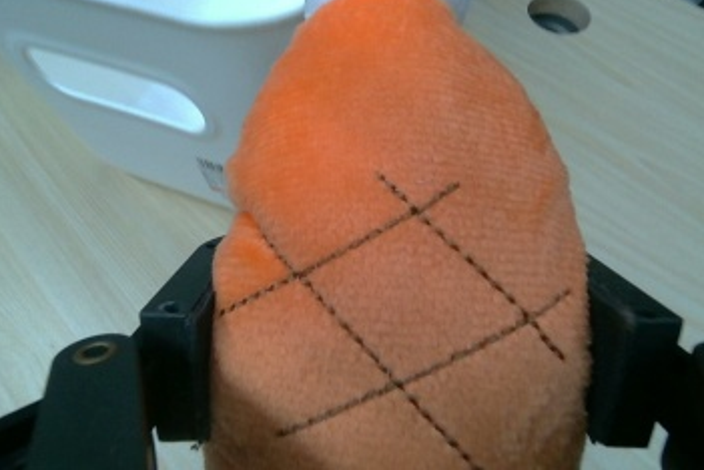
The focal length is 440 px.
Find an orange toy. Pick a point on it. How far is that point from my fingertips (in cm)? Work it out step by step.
Where the fingertips would meet: pixel (376, 262), depth ≈ 11.2 cm
Orange toy: pixel (400, 238), depth ≈ 6.6 cm
Forward = object depth − fingertip depth = 6.6 − 11.2 = -4.6 cm
Right of the fingertips ≈ 0.0 cm
Down from the fingertips ≈ -0.7 cm
Total distance = √(forward² + right² + down²) = √((-4.6)² + 0.0² + (-0.7)²) = 4.7 cm
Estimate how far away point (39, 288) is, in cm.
25.0
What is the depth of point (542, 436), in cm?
6.7
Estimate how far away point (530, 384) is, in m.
0.07
